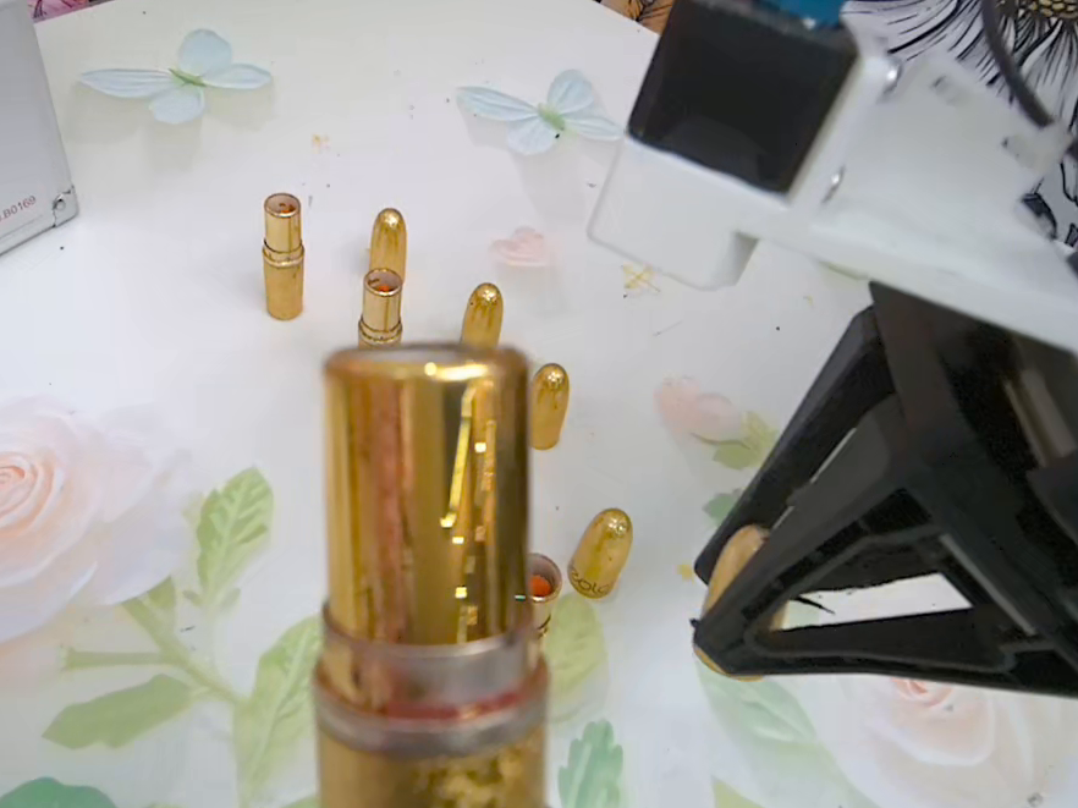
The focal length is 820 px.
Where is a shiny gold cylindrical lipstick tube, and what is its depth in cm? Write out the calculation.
Location: (397, 506)
Opposite edges: (319, 745), (544, 745)
Span in the image = 544 − 319 = 225 px
Real span ≈ 1.7 cm
Depth = focal length × real span ÷ span in the image = 820 × 1.7 ÷ 225 = 6.2 cm
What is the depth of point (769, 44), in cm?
13.5
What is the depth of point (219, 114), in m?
0.527
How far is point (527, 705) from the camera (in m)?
0.063
